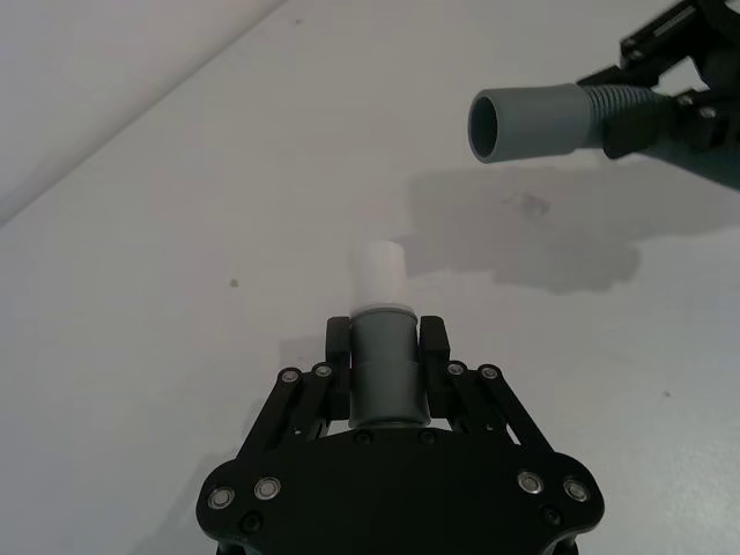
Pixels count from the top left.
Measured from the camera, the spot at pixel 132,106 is 37.2 centimetres away.
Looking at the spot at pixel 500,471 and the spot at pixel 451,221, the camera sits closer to the spot at pixel 500,471.
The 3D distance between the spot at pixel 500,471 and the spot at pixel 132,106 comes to 39.7 centimetres.
